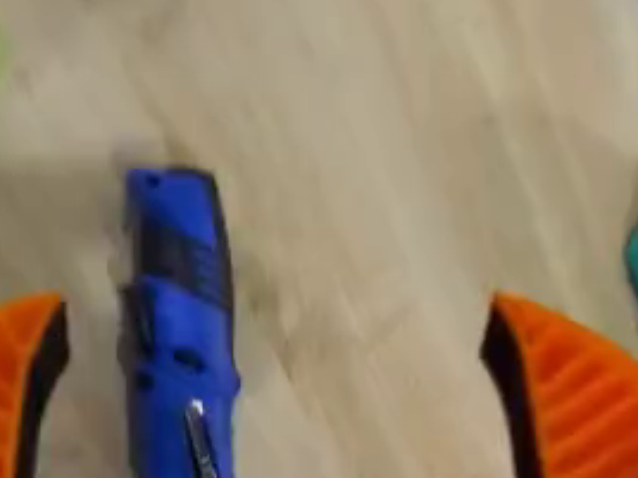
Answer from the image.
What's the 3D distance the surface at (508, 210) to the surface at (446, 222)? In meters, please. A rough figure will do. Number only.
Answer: 0.04
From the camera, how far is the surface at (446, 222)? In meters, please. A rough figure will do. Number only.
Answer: 0.50
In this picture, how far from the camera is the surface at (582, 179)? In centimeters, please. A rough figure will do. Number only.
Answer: 54
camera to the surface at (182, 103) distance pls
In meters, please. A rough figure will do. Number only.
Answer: 0.42
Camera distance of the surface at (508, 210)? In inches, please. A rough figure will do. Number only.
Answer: 20
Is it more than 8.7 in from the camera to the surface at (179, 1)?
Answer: Yep
